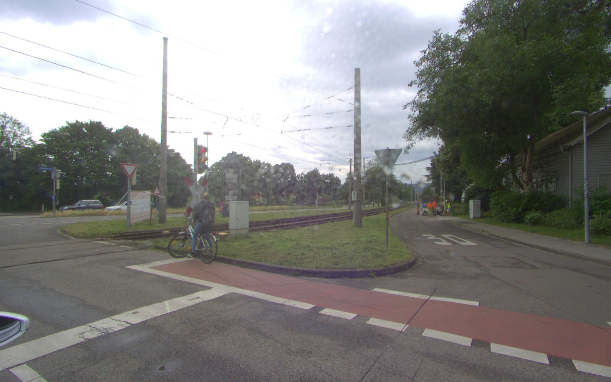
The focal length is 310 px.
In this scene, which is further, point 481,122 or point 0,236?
point 481,122

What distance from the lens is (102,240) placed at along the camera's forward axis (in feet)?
38.8

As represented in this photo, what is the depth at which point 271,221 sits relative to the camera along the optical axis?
25.2 m

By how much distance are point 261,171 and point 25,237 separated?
207 ft

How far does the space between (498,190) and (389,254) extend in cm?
2375

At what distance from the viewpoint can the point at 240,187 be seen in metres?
26.3

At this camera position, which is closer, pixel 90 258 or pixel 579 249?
pixel 90 258

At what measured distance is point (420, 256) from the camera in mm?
9397

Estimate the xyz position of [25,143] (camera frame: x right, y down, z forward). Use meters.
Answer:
(-46.09, -8.41, 51.46)

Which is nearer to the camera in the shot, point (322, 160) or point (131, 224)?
point (131, 224)

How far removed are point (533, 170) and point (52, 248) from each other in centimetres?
2595

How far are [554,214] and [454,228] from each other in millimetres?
5165

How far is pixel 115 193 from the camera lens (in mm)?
50447

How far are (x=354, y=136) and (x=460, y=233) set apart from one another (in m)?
7.57

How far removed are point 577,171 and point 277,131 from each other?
1753 centimetres

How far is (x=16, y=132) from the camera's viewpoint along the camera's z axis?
5101 cm

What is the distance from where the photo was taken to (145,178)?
53.2 metres

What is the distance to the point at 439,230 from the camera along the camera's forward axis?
713 inches

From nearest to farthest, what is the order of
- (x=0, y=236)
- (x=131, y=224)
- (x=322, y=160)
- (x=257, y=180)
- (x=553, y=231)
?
(x=0, y=236) < (x=553, y=231) < (x=131, y=224) < (x=322, y=160) < (x=257, y=180)

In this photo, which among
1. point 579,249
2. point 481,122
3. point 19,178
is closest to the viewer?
point 579,249

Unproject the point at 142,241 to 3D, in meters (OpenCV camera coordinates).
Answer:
(-6.00, 1.59, 11.49)

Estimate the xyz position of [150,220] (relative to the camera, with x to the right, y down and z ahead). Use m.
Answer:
(-8.86, 1.31, 17.85)

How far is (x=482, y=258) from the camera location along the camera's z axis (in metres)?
8.93
